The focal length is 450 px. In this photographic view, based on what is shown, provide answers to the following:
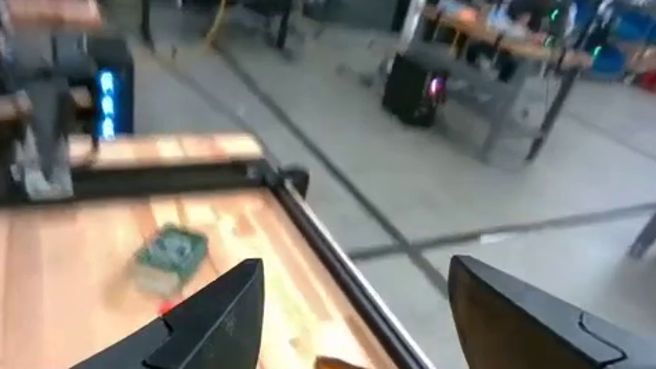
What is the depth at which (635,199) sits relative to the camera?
3348 millimetres

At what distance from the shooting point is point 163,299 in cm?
48.2

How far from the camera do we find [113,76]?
2.01 meters

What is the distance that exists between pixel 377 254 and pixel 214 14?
146.04 inches

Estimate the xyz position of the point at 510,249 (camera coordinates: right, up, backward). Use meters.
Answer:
(0.969, -0.347, -2.386)

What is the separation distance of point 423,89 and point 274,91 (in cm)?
117.0

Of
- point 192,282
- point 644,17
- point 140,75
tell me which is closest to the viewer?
point 192,282

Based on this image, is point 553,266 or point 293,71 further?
point 293,71

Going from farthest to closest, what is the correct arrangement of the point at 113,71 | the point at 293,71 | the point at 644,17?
the point at 644,17 → the point at 293,71 → the point at 113,71

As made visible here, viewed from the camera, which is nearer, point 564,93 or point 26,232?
point 26,232

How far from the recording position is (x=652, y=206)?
3330 millimetres

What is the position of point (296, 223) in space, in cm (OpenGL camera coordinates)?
(-4.7, -5.7, -65.6)

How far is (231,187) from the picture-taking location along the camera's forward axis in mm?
695

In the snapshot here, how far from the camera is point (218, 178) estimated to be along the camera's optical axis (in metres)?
0.69

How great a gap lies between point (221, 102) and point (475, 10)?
2.12m

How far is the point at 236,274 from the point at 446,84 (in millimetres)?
3691

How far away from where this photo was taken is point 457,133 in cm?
364.9

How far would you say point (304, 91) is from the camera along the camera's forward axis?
3805mm

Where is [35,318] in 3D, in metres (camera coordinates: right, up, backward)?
(-0.284, -0.130, -0.423)

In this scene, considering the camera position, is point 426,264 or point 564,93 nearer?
point 426,264

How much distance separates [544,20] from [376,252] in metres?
2.34

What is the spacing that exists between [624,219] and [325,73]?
9.015ft

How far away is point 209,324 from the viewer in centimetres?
7.1
